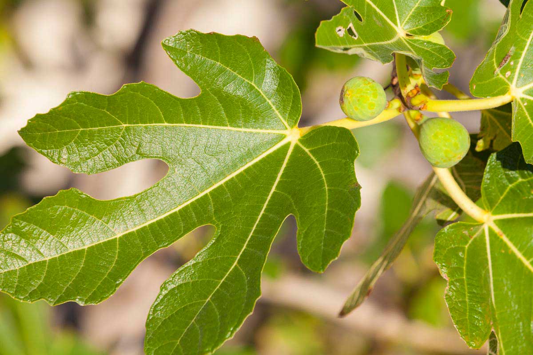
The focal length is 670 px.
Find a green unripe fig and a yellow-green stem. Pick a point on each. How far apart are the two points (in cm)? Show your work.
Green unripe fig: at (443, 141), depth ≈ 28.0 cm
Yellow-green stem: at (451, 182), depth ≈ 30.3 cm
Difference across the image ≈ 2.0 cm
Depth difference = 30.3 - 28.0 = 2.3 cm
Straight-line distance = sqrt(difference across the image^2 + depth difference^2) = sqrt(2.0^2 + 2.3^2) = 3.0 cm
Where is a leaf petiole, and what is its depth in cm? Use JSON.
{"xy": [459, 103], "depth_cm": 28.6}
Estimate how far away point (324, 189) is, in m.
0.297
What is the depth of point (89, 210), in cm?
30.3
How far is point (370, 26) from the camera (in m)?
0.283
